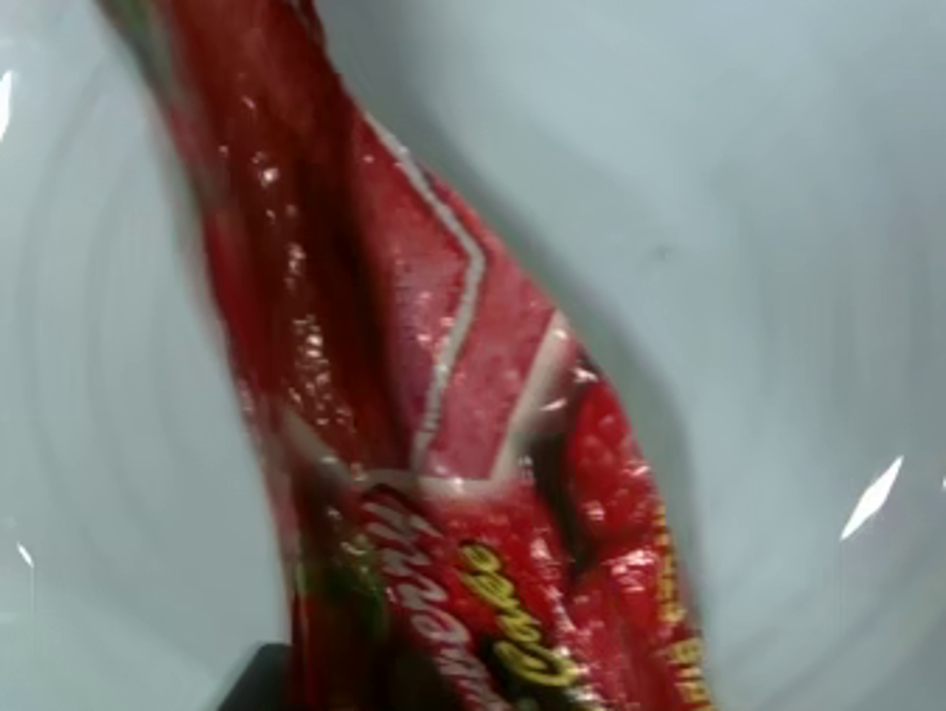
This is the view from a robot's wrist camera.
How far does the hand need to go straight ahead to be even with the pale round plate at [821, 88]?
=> approx. 15 mm
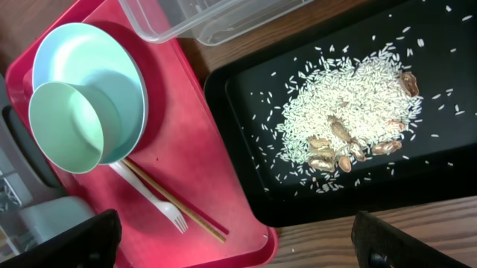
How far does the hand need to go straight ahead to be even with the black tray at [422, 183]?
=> approx. 131 mm
